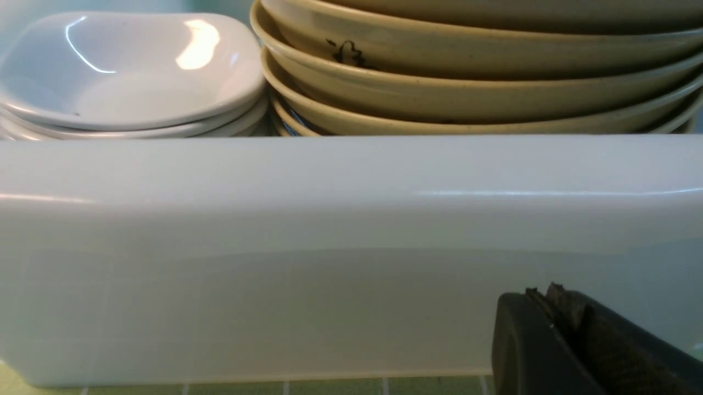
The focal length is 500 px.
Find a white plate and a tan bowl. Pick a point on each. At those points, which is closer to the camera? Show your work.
White plate: pixel (106, 70), depth: about 29.4 cm
Tan bowl: pixel (369, 40), depth: about 17.5 cm
Compare the depths: 17.5 < 29.4
Answer: tan bowl
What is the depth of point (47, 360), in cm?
18.8
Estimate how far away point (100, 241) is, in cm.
13.7
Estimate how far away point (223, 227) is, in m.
0.135
